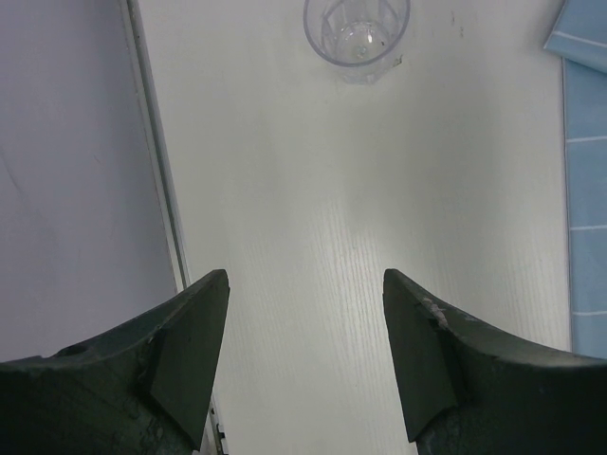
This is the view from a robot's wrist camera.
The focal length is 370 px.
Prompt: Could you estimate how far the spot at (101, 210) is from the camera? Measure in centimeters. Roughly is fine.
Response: about 39 cm

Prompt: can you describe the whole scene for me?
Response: A wrist or gripper camera looks down at a pale, mostly bare surface, with two black gripper fingers reaching in from the bottom corners. A clear round container sits near the top edge, and something blue with light seams or folds runs along the right side. On the left, past the edge of the surface, there's a plain greyish-purple area.

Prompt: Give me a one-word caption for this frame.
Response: Tabletop

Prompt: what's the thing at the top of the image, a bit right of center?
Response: A clear, empty-looking cup

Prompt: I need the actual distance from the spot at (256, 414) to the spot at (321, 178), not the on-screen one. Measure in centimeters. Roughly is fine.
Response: about 29 cm

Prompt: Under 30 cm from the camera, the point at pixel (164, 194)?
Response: nope

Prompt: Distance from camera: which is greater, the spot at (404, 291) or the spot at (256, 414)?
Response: the spot at (256, 414)

